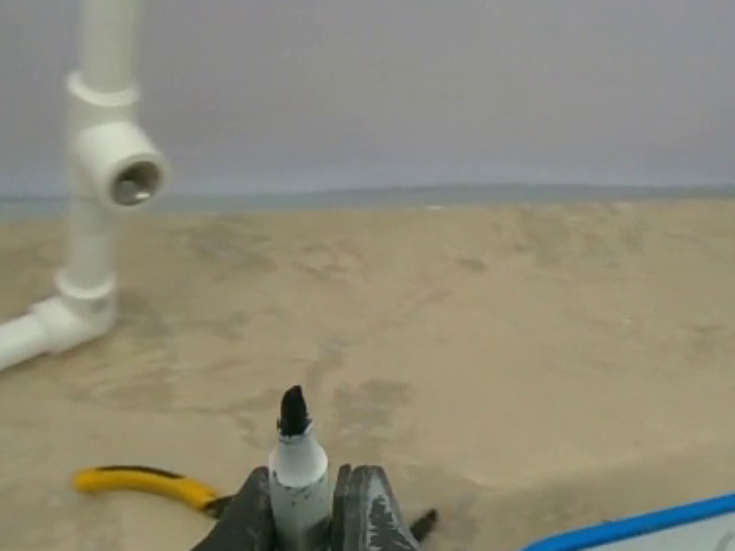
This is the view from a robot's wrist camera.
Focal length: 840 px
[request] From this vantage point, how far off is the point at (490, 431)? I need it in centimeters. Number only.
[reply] 57.0
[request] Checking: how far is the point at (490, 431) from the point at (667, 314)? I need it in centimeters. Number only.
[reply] 23.3
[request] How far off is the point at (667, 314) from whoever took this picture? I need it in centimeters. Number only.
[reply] 71.0
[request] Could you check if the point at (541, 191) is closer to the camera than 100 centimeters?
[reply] yes
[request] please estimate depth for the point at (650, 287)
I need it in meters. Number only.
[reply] 0.730
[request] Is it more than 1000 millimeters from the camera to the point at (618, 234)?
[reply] no
